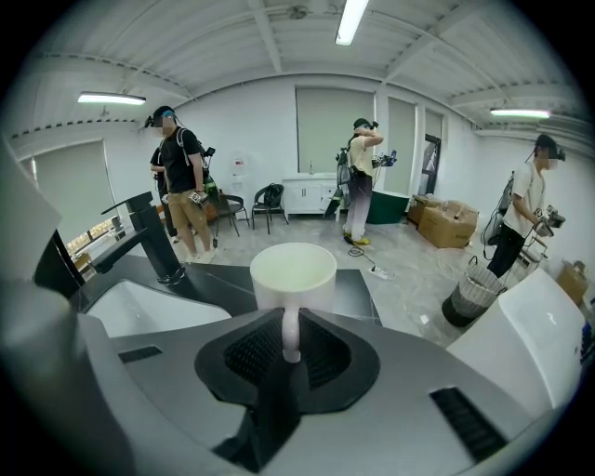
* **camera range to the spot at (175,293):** 0.21 metres
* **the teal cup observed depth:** not in the image
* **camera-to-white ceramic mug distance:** 0.12 metres
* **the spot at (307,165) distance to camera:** 2.59 metres
